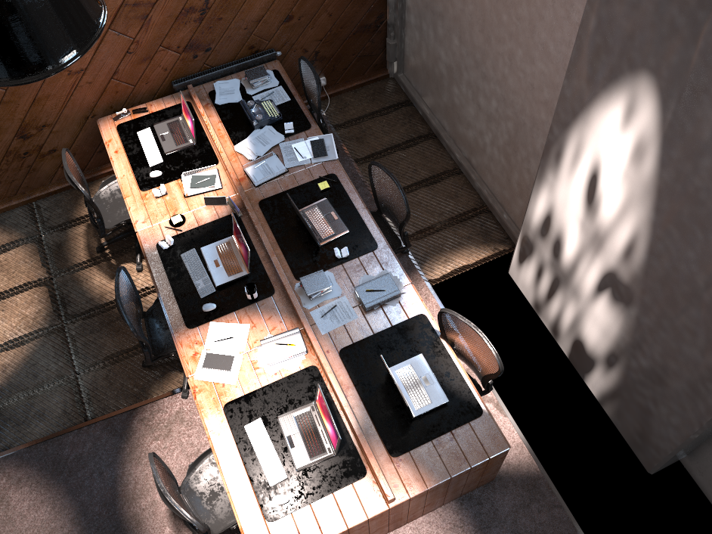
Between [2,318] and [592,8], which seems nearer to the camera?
[592,8]

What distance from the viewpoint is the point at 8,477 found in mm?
5018

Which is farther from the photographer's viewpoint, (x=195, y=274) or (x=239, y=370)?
(x=195, y=274)

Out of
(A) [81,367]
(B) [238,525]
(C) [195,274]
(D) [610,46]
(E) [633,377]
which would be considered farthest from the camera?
(A) [81,367]

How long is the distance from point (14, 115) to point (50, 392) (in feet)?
7.76

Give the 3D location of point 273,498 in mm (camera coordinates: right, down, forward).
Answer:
(-504, 1421, 4124)

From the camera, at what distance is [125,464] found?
198 inches

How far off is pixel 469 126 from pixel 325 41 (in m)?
1.69

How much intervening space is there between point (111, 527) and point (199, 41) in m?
4.04

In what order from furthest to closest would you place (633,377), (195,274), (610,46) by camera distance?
(195,274) → (633,377) → (610,46)

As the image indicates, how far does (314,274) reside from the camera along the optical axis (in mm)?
4908

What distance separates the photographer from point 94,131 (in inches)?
244

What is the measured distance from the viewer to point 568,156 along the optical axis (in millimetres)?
4176

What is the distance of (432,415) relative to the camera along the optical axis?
4388mm

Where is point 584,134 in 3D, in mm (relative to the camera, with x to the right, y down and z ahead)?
(1340, -777, 3920)

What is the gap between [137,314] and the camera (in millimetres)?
4899

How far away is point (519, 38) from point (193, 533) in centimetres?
405

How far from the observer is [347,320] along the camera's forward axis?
189 inches

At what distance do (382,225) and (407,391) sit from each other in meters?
1.64

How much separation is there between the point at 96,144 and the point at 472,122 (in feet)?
11.5

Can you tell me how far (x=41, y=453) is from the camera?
16.8 feet

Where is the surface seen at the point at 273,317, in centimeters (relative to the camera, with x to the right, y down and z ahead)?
(-60, 36, 484)

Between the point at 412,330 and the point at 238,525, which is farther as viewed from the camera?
the point at 412,330
